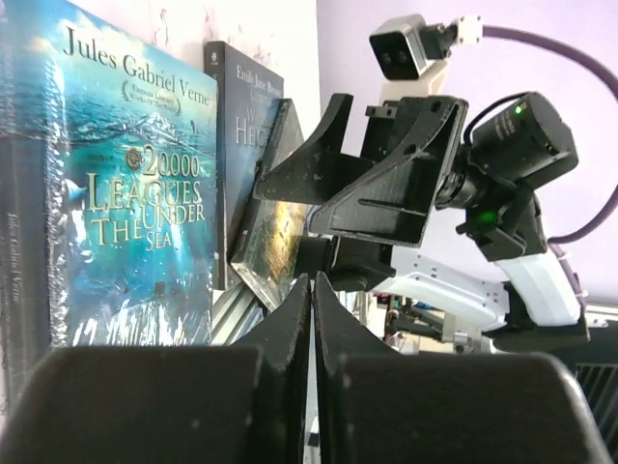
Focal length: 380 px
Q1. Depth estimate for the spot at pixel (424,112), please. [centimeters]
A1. about 24.6 cm

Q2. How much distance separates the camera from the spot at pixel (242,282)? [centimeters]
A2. about 42.8 cm

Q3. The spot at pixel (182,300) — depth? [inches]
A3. about 10.3 in

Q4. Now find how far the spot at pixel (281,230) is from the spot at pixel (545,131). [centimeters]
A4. about 27.1 cm

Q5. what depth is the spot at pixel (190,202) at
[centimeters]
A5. about 26.3 cm

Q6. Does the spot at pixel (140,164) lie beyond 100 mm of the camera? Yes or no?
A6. yes

